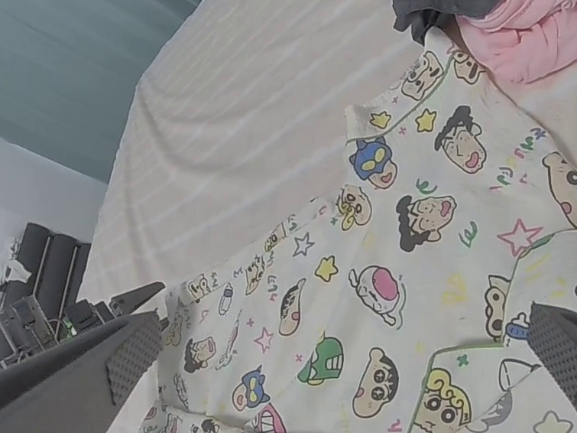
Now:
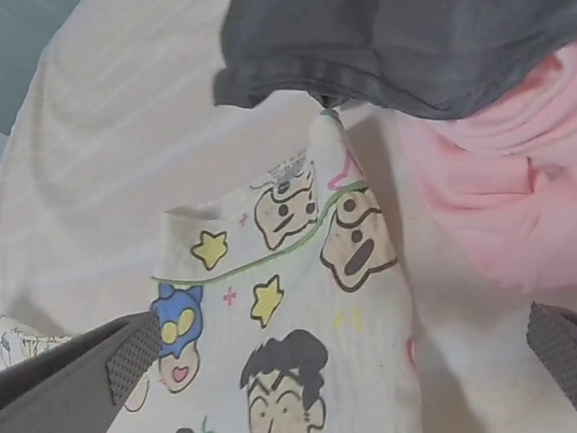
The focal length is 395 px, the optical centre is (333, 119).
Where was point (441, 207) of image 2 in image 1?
[489, 58]
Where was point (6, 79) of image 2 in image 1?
[90, 122]
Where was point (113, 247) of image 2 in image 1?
[284, 168]
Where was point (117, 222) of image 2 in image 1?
[283, 153]
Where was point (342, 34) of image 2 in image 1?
out of view
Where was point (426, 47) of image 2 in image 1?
out of view
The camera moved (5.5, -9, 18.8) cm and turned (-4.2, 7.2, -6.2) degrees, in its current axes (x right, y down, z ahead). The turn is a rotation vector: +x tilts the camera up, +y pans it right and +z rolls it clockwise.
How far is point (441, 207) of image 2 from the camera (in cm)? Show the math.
Match in image 1: (489, 58)
Lens distortion: too large to triangulate
Depth ≈ 13.2 cm
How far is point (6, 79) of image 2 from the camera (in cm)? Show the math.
Match in image 1: (90, 122)
Lens distortion: too large to triangulate
Depth ≈ 165.8 cm
